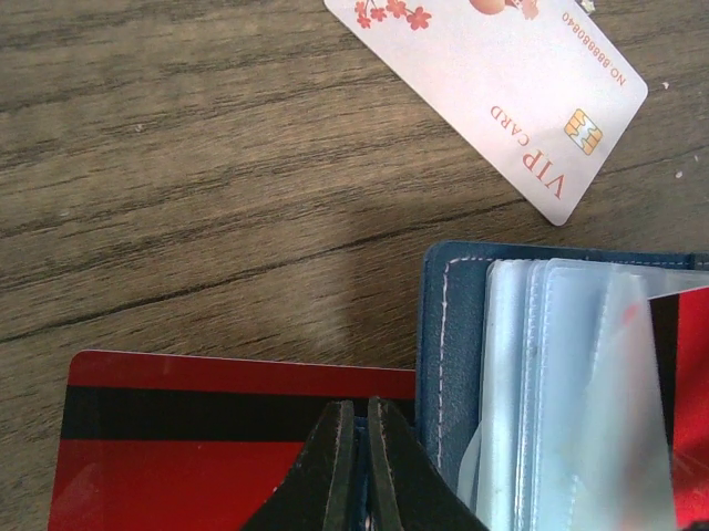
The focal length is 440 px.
Prompt: How far away from the viewer does the striped card seen at 199,443 sit? I need it in cm. Number only.
Response: 9

Prompt: How far away from the viewer does the point at 221,324 sit? I need it in cm. Number only.
Response: 10

Prompt: How far away from the viewer does the point at 520,322 sit? I need it in cm. Number only.
Response: 10

Prompt: How far away from the viewer does the point at 246,291 sit? I need it in cm. Number only.
Response: 10

Prompt: How far away from the viewer does the point at 643,103 sit? I need it in cm. Number only.
Response: 13

Prompt: How far away from the viewer does the point at 227,240 sit? I need it in cm. Number only.
Response: 10

